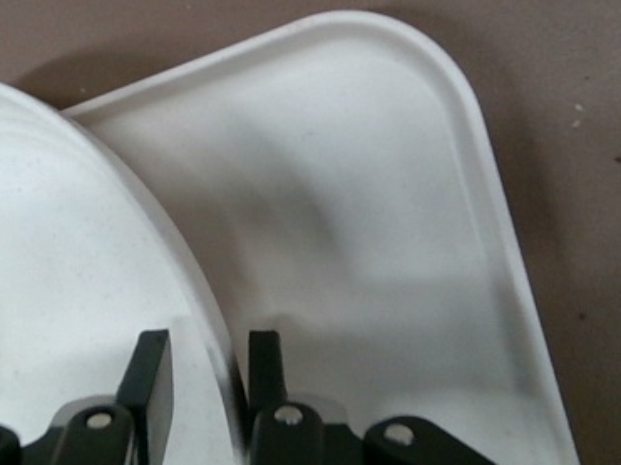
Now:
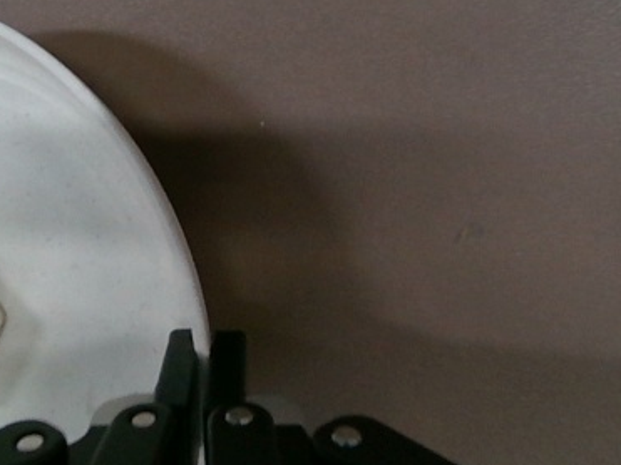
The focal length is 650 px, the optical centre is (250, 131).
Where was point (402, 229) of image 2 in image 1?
out of view
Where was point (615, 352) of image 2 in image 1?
out of view
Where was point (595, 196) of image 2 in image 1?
out of view
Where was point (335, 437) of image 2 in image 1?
on the gripper
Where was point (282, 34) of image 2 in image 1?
out of view
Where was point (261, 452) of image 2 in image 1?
on the gripper
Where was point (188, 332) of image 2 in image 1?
on the gripper
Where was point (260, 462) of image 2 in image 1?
on the gripper
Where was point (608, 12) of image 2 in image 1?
out of view
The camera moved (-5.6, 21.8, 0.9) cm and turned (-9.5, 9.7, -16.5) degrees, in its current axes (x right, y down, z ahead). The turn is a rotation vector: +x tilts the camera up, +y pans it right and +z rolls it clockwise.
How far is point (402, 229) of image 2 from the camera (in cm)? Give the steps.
Match in image 1: out of view, so can't triangulate
Depth by eye ≈ 17.8 cm
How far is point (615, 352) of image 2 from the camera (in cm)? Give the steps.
Match in image 1: out of view, so can't triangulate
Depth by eye ≈ 16.2 cm
